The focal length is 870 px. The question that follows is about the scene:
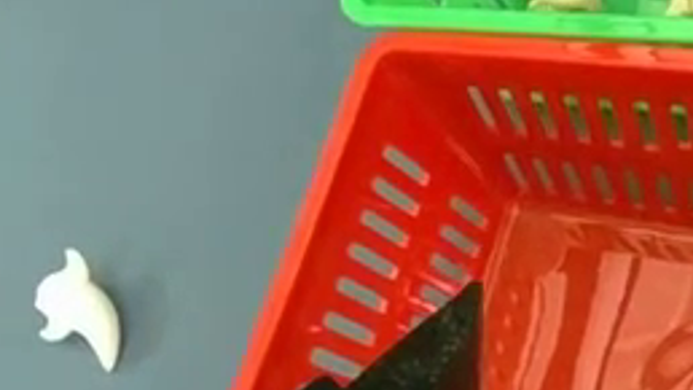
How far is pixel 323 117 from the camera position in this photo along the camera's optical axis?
0.816 ft

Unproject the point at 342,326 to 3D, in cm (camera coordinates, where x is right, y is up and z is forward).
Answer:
(0.0, -2.6, 17.7)

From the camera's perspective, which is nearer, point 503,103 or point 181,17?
point 503,103

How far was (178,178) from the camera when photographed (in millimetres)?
266

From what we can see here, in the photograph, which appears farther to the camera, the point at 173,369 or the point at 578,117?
the point at 173,369

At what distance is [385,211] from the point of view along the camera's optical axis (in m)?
0.177

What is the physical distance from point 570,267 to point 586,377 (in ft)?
0.082

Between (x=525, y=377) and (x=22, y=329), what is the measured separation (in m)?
0.154

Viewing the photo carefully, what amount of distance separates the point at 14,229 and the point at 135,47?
0.222 ft

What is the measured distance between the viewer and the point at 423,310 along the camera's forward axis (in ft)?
0.614

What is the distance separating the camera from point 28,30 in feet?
1.083

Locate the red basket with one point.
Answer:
(425, 216)

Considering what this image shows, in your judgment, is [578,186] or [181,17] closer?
[578,186]

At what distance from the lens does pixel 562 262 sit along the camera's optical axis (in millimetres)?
193

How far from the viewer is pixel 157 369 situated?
0.794 ft

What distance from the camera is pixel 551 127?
0.170m

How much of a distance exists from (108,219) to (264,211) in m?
0.054

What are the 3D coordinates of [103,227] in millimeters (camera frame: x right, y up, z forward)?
(-69, -9, 272)
